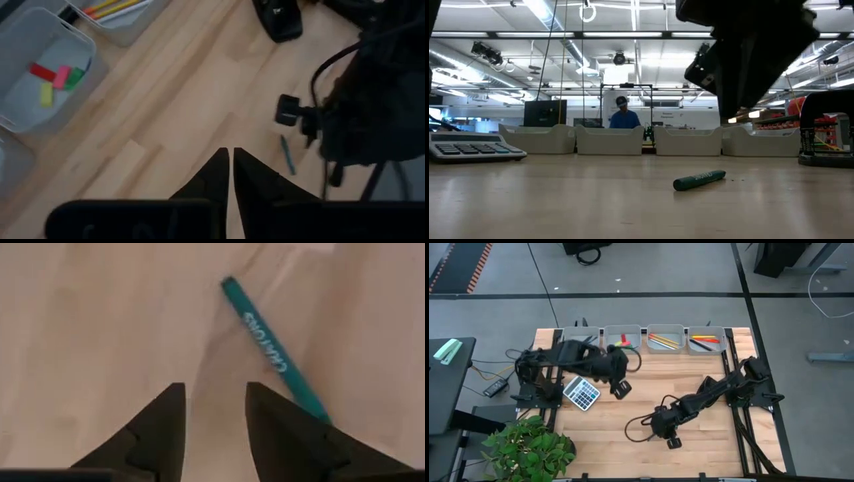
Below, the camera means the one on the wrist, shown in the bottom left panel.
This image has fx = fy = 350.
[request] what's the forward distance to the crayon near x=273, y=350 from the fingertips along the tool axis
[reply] 51 mm
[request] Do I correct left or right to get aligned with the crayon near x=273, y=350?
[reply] right
